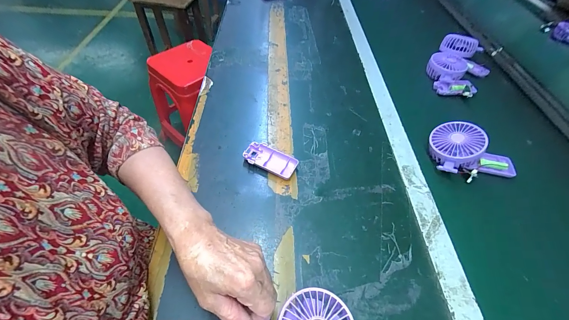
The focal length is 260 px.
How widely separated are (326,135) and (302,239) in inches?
8.93

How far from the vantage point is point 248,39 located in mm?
769

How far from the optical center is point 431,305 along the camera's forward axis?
33.8 centimetres

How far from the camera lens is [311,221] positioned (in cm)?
39.8

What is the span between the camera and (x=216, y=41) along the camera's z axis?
2.446 feet

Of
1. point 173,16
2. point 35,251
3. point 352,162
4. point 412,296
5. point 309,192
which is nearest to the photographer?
point 35,251

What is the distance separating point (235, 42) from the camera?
0.752m

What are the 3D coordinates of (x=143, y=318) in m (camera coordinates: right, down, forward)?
(-0.153, 0.173, 0.279)

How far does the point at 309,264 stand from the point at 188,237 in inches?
7.12

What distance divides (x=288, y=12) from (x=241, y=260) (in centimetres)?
94.6

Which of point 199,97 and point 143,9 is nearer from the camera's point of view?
point 199,97

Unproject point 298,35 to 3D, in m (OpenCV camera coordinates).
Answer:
(0.046, -0.395, 0.814)

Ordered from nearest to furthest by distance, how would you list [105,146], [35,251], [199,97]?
[35,251] < [105,146] < [199,97]

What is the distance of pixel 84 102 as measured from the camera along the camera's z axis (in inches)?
10.55

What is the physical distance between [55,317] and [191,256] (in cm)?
9.9

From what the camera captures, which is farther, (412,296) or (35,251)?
(412,296)

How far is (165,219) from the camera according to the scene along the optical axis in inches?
10.50

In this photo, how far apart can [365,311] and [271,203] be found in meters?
0.195

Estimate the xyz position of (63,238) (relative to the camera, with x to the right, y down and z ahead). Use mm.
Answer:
(-171, 60, 198)

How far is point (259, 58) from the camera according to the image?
0.699 meters

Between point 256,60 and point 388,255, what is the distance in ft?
1.835

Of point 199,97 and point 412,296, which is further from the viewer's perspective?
point 199,97

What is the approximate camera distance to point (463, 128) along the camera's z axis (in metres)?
0.482
